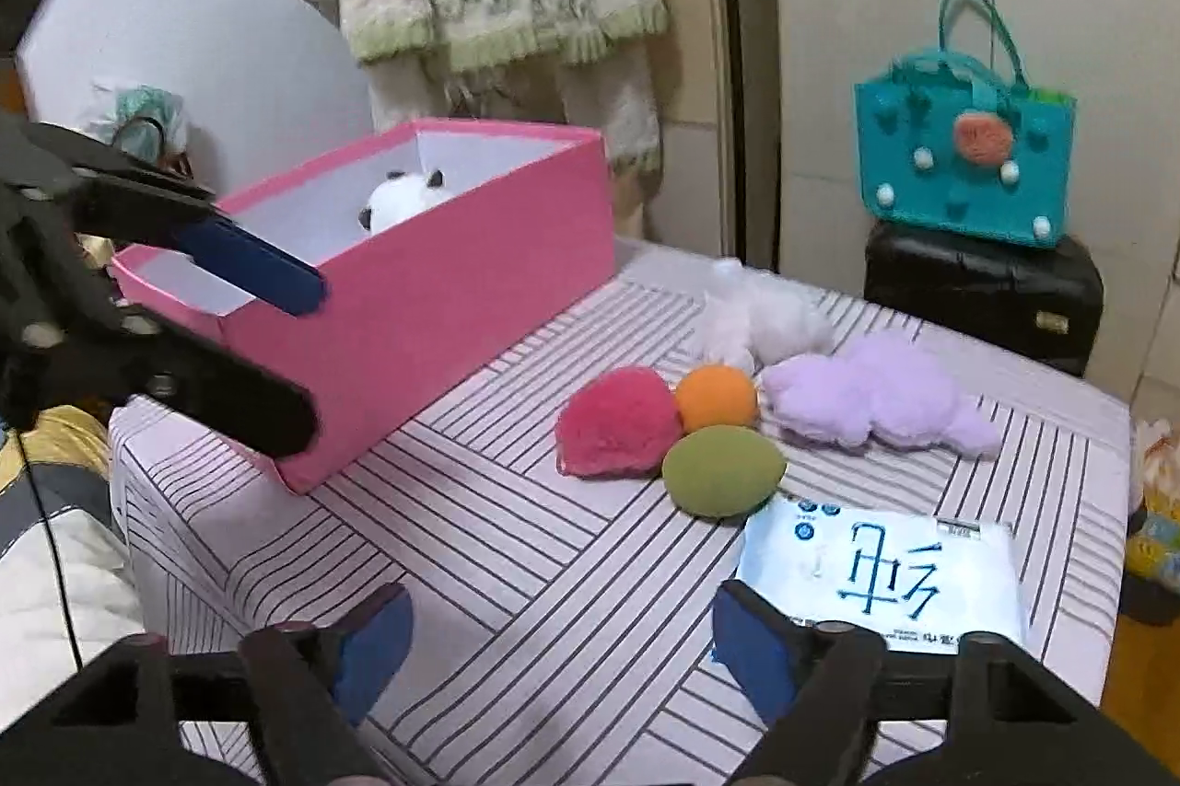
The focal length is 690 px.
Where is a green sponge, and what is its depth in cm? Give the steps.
Pixel: (715, 470)
Opposite edges: (703, 428), (745, 512)
Apparent span = sqrt((745 - 703)^2 + (512 - 428)^2) = 94 px
True span ≈ 4.1 cm
Distance from the camera = focal length * true span / apparent span = 690 * 4.1 / 94 = 30.1 cm
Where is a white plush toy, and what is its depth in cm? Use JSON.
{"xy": [403, 196], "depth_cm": 49.9}
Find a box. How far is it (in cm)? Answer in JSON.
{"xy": [428, 295], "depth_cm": 36.3}
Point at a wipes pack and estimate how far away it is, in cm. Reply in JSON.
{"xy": [915, 578], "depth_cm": 24.0}
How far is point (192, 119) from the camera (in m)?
1.23
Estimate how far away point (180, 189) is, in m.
0.21
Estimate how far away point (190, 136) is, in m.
1.24
